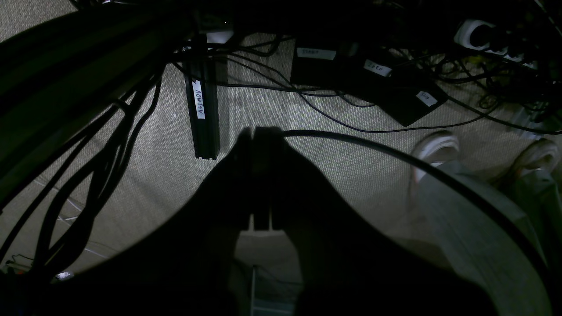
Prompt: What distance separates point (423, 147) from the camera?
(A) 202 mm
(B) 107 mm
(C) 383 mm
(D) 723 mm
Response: D

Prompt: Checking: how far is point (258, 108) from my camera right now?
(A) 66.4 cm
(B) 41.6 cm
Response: A

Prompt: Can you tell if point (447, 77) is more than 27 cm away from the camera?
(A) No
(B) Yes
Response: B

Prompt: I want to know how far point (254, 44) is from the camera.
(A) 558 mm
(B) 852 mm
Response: A

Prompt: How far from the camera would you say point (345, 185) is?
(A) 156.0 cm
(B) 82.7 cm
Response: B

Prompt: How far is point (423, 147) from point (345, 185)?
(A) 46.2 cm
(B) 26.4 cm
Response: B

